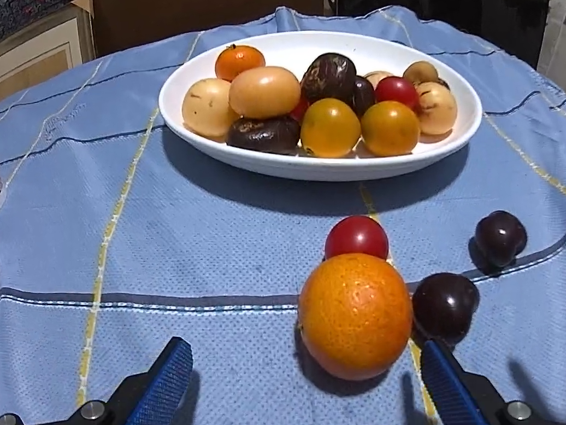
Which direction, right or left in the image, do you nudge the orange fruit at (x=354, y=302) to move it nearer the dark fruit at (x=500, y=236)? right
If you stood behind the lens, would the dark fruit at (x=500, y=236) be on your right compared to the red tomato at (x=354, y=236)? yes
